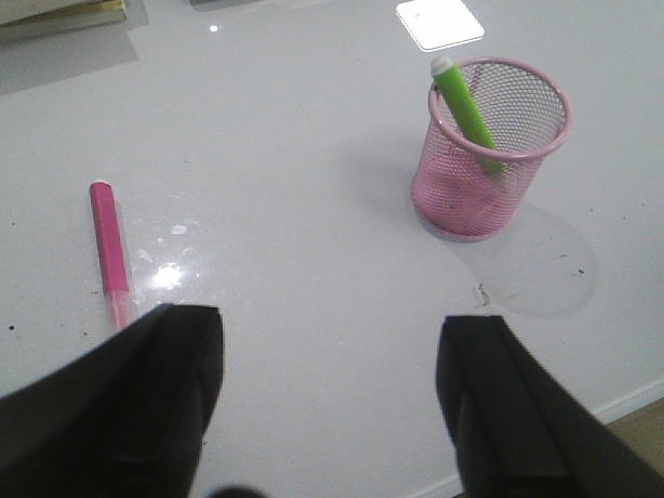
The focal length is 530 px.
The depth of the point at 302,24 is 516 mm.
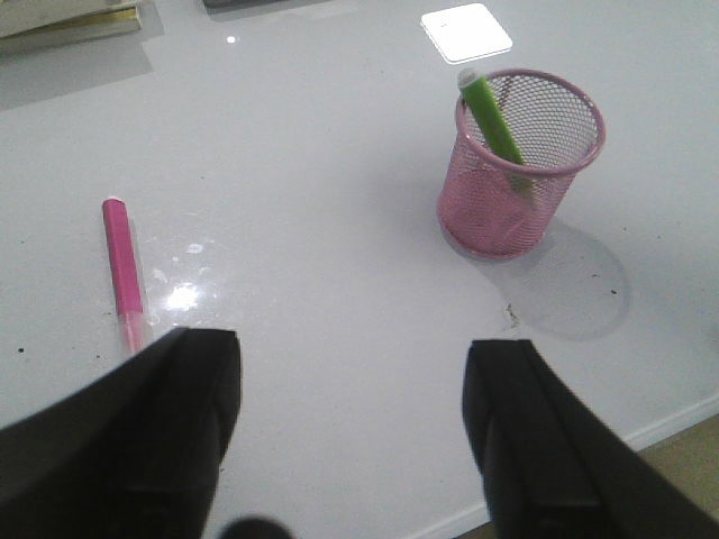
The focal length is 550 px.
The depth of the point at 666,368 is 355 mm.
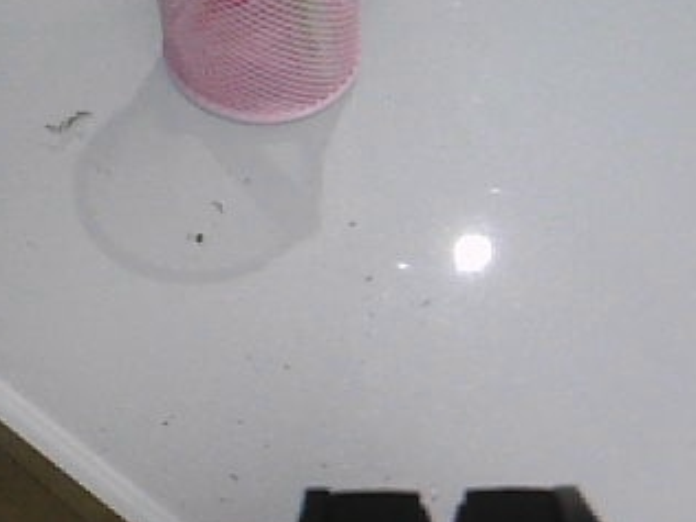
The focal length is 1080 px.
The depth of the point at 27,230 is 412 mm.
